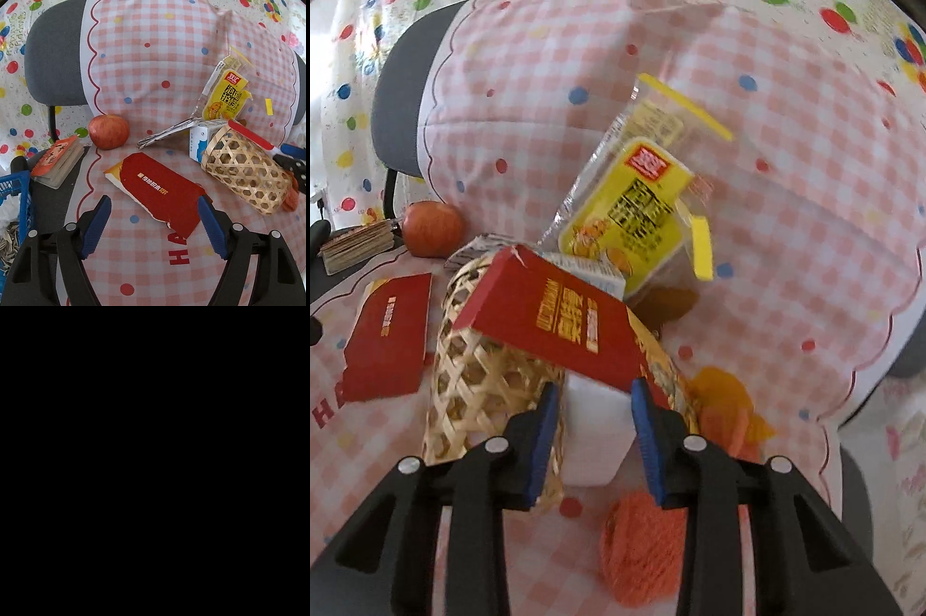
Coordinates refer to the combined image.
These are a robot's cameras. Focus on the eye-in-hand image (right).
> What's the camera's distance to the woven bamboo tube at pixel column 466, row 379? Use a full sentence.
The distance from the camera to the woven bamboo tube at pixel column 466, row 379 is 11.1 cm.
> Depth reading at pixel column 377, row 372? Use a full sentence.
From the lens, pixel column 377, row 372 is about 16.0 cm away.
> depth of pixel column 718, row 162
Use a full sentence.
In this image, the depth of pixel column 718, row 162 is roughly 19.3 cm.
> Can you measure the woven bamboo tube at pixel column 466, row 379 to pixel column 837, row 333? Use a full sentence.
The segment joining the woven bamboo tube at pixel column 466, row 379 and pixel column 837, row 333 has a length of 29.8 cm.
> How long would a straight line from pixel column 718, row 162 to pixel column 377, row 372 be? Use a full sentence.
As the crow flies, pixel column 718, row 162 to pixel column 377, row 372 is 30.1 cm.
